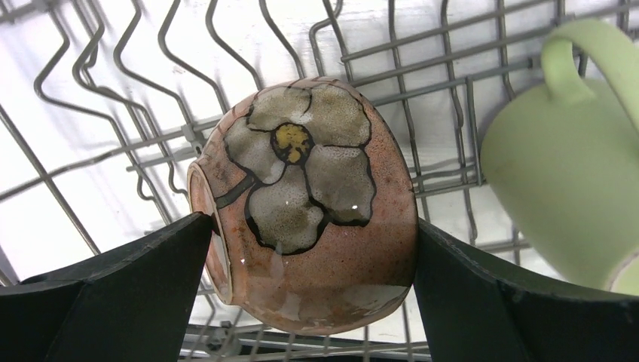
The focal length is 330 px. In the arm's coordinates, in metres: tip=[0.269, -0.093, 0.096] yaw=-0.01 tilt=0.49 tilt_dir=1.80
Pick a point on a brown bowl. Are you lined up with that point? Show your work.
Brown bowl: pixel (309, 204)
Spot straight below the gripper: (306, 222)
Gap right in the image ≈ 0.007 m
Gap up in the image ≈ 0.025 m
Image right, in the arm's axes = (cos(yaw), sin(yaw)) = (cos(-0.01), sin(-0.01)) = (1.000, -0.010)
Image up, in the arm's axes = (-sin(yaw), cos(yaw)) = (0.010, 1.000)
Move = gap right × image right + gap up × image up = 0.007 × (1.000, -0.010) + 0.025 × (0.010, 1.000) = (0.007, 0.025) m
Target = tip + move = (0.269, -0.093) + (0.007, 0.025) = (0.276, -0.068) m
Length of the move = √(0.007² + 0.025²) = 0.026 m
Lined up (within 0.02 m)? 0.026 ≥ 0.02, so no
